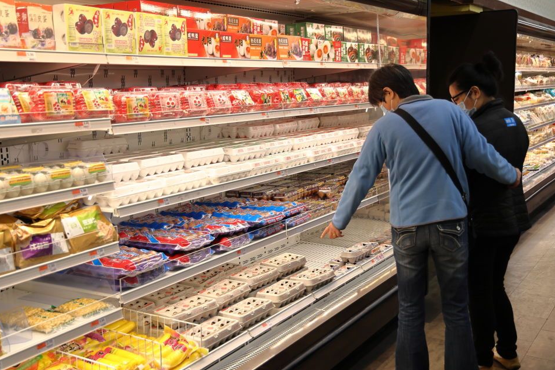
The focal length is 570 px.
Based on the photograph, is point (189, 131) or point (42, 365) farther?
point (189, 131)

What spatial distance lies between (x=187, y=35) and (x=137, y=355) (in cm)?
150

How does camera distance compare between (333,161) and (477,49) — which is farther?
(477,49)

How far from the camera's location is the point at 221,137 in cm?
389

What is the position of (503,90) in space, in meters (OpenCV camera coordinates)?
(2.04, -0.85, 5.16)

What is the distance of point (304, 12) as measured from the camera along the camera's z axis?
438 centimetres

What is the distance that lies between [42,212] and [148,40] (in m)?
0.89

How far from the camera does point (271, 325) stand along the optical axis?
2966 mm

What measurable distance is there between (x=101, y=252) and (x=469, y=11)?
4.25 meters

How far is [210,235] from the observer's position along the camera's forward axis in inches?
115

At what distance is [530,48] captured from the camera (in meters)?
8.72

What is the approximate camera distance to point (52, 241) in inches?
83.4

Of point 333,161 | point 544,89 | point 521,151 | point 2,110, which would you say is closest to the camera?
point 2,110

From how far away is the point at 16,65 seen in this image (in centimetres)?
253

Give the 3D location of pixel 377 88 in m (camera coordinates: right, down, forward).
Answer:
(0.49, -0.47, 2.80)

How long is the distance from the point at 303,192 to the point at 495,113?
145cm

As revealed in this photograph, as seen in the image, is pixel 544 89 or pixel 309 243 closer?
pixel 309 243

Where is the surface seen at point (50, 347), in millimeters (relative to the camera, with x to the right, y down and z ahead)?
(-807, 577, 2037)

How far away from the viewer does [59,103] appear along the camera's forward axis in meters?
2.13

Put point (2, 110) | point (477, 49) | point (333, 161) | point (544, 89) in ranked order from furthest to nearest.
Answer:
point (544, 89) > point (477, 49) > point (333, 161) > point (2, 110)

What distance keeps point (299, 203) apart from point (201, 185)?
1.08 m

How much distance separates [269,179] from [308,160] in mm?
419

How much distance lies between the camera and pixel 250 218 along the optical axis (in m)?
3.25
